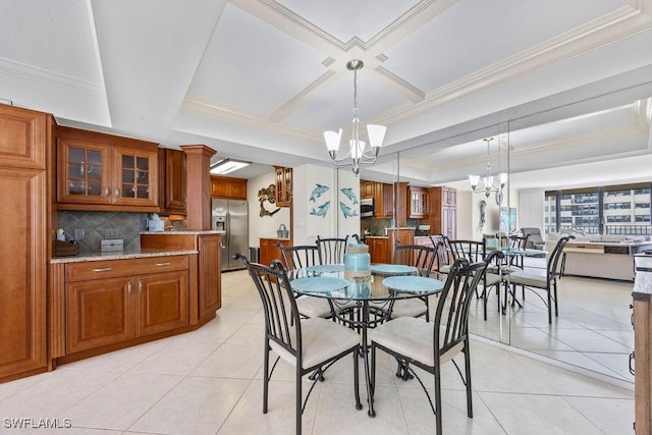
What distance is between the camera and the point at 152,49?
5.06 feet

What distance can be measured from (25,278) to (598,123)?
18.0ft

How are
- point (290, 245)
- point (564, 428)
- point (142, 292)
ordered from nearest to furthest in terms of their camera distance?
point (564, 428), point (142, 292), point (290, 245)

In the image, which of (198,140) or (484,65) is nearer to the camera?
(484,65)

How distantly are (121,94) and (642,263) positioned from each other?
12.9 ft

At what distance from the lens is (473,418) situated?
5.24 feet

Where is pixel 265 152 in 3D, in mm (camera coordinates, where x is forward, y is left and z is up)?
(3582, 829, 891)

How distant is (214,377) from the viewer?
2.06m

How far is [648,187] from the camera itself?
2.62 m

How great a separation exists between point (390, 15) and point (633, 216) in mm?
3239

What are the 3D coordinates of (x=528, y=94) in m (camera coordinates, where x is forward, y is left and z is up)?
(2.19, -1.69, 1.03)

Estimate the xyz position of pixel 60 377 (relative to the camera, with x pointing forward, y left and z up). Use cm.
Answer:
(207, 210, -127)

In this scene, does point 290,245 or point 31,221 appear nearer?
point 31,221

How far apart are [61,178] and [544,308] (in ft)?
16.9

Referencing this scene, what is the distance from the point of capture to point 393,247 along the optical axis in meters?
4.47

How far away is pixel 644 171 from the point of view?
9.00ft

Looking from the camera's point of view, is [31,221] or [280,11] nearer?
[280,11]

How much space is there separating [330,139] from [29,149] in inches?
95.5

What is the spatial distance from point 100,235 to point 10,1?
221cm

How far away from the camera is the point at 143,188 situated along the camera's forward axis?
3.08m

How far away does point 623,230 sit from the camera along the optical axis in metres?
2.80

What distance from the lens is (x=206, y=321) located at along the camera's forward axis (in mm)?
3209

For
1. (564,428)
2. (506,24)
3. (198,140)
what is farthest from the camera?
(198,140)
